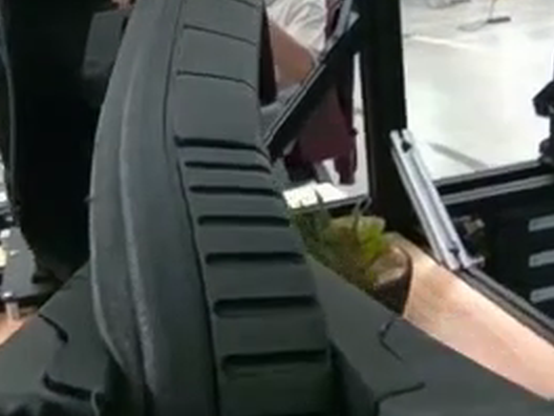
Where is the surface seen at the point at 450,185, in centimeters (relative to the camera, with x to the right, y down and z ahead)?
(19.8, -2.8, 85.4)

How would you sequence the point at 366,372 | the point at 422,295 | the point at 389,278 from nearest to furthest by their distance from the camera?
the point at 366,372 → the point at 389,278 → the point at 422,295

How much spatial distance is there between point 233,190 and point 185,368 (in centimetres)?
2.4

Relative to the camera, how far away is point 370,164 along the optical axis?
0.77 m

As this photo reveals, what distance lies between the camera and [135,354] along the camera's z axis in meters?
0.07

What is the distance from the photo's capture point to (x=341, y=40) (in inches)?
28.10

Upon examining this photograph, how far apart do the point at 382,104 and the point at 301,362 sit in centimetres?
68.8

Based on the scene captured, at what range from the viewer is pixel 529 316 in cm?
62.4

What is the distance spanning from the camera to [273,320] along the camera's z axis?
7.6 cm

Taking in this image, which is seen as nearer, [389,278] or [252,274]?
[252,274]

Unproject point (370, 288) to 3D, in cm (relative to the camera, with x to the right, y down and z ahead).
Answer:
(6.9, 6.2, 56.0)

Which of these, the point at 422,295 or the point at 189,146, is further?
the point at 422,295

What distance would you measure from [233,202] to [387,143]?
685 mm

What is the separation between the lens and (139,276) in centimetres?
7.5

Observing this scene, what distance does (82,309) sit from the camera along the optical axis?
7.5cm

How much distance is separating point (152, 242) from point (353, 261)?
0.48 metres

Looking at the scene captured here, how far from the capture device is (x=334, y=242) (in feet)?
1.82

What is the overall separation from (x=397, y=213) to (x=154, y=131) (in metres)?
0.70

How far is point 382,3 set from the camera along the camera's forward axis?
704mm

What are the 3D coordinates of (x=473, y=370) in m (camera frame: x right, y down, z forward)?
(0.018, 0.015, 0.070)

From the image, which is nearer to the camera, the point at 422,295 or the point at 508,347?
the point at 508,347

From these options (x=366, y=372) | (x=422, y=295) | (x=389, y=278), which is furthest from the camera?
(x=422, y=295)
